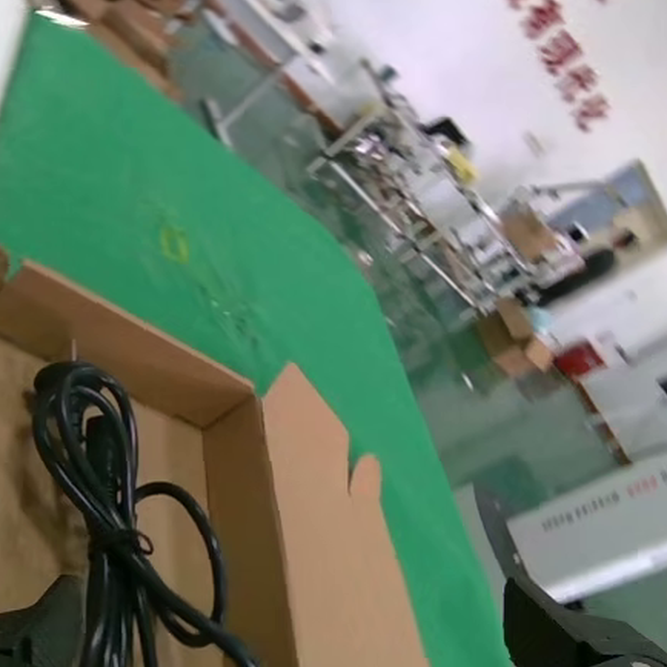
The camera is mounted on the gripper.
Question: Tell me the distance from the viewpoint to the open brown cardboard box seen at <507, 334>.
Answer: 519.1 cm.

